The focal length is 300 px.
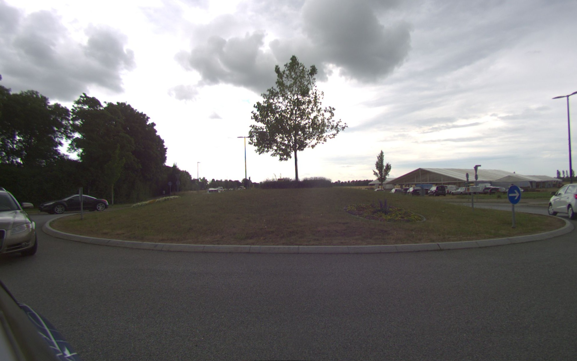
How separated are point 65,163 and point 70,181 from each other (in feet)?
11.8

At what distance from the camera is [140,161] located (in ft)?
150

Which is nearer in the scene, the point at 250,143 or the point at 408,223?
the point at 408,223

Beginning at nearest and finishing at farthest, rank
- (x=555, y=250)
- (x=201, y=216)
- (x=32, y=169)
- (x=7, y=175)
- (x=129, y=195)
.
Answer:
(x=555, y=250), (x=201, y=216), (x=7, y=175), (x=32, y=169), (x=129, y=195)

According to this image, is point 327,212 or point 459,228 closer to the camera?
point 459,228

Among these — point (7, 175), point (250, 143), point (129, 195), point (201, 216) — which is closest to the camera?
point (201, 216)

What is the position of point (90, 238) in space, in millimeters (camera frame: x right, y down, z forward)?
(-5112, 1506, 7906)

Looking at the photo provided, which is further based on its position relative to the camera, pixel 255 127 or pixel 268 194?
pixel 255 127

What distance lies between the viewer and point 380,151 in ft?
119

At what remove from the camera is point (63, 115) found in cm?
3565

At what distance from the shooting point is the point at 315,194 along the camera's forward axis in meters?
13.6

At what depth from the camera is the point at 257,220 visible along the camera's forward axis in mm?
9050

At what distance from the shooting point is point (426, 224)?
8980 mm

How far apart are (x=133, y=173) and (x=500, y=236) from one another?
158ft

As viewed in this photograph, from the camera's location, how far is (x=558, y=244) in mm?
7003

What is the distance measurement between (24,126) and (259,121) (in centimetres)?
2948

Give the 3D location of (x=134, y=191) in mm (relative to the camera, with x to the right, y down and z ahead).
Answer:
(-22028, 1706, 44214)

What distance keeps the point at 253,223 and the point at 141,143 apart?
4180 cm

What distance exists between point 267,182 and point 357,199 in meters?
6.02

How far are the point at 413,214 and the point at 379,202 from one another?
207 centimetres

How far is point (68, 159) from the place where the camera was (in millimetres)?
33774

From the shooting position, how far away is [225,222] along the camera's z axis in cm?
887

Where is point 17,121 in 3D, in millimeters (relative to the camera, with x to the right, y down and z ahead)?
(-28012, -5937, 31522)
